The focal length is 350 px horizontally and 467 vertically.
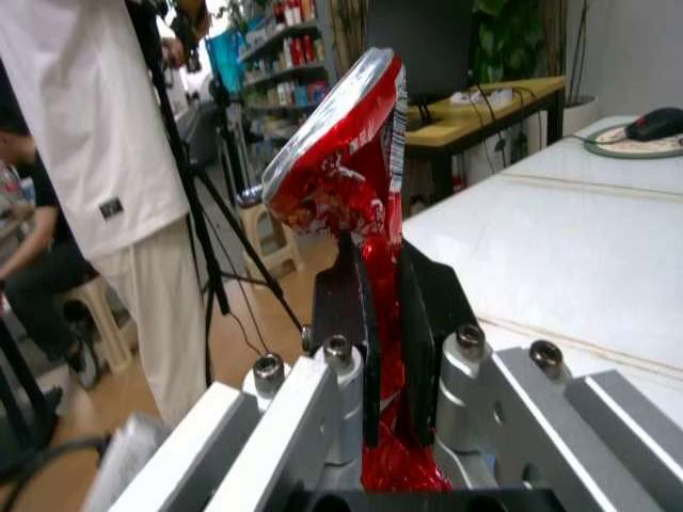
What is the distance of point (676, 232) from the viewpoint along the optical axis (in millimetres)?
457

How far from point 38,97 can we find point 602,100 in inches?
116.12

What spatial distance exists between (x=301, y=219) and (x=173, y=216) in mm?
897

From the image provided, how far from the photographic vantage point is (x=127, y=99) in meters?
0.851

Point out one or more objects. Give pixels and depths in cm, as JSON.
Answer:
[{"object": "crushed red shiny wrapper", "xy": [348, 180], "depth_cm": 11.5}]

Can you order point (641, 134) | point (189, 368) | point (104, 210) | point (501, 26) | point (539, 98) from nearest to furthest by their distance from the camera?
point (641, 134) → point (104, 210) → point (189, 368) → point (539, 98) → point (501, 26)

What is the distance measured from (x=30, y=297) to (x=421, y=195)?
2.408 m

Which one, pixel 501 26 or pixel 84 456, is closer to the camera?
pixel 84 456

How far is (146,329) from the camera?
98.7 centimetres

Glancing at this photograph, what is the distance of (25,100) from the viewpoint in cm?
79.2

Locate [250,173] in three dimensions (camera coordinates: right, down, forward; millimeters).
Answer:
(-1155, -812, 4494)

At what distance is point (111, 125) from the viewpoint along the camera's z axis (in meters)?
0.848

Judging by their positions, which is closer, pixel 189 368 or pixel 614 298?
pixel 614 298

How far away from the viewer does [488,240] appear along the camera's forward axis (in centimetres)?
56.8

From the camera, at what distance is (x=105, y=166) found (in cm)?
86.1

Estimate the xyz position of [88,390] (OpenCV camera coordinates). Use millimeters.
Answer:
(-1584, 640, 2143)

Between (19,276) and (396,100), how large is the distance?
2.582m

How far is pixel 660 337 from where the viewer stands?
0.340 metres
